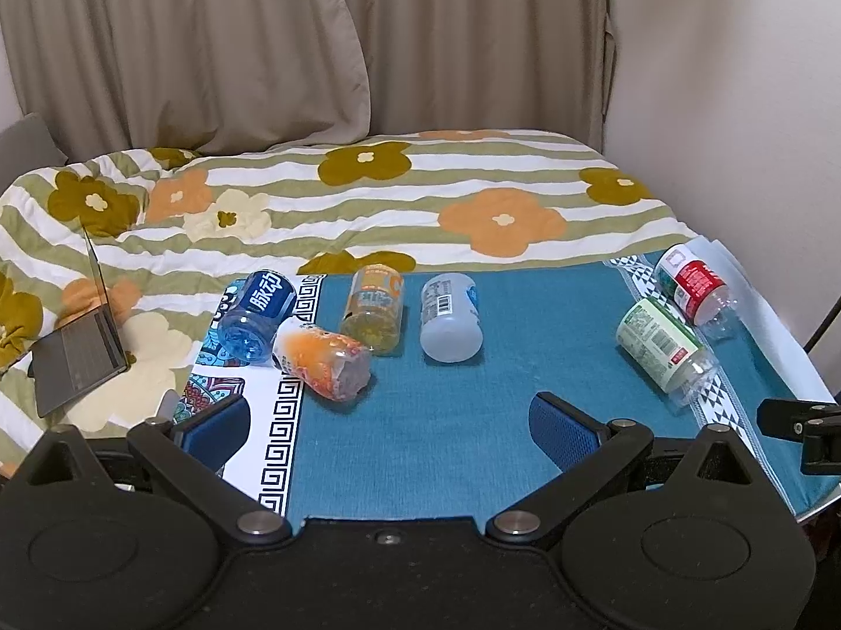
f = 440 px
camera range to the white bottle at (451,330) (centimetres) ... 39.5
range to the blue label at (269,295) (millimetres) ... 437
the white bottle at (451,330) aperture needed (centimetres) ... 5.3
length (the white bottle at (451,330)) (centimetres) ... 8.9
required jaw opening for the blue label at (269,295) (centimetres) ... 5.7
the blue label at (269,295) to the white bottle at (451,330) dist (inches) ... 7.4
